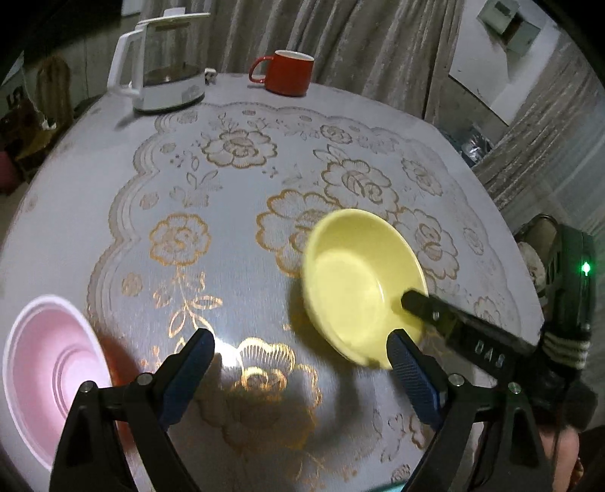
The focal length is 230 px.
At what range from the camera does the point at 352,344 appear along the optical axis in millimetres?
165

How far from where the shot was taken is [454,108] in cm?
150.9

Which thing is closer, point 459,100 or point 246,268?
point 246,268

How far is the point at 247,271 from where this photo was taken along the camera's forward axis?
0.181 meters

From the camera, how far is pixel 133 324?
0.135 m

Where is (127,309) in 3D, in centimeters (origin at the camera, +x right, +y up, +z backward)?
(-13.1, -3.4, -13.9)

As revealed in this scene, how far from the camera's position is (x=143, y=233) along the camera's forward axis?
16.9 cm

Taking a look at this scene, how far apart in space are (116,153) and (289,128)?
24.7cm

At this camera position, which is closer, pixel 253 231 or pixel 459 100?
pixel 253 231

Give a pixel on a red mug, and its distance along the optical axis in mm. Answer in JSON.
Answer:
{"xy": [287, 72], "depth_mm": 317}

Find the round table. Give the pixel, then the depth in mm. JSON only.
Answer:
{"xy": [242, 197], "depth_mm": 214}

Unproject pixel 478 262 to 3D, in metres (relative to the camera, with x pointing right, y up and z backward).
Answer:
(0.278, 0.004, -0.279)

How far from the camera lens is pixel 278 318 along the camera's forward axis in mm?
170

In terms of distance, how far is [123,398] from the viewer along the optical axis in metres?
0.054

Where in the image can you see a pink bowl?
(49, 363)

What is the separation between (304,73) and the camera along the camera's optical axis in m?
0.326

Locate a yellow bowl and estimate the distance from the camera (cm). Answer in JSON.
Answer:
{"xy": [359, 280], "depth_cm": 19.4}

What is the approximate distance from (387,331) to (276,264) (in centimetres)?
10.6

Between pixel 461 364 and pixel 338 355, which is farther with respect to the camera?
pixel 461 364

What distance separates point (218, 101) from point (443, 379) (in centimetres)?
43.5

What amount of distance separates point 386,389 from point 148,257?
8.85 inches
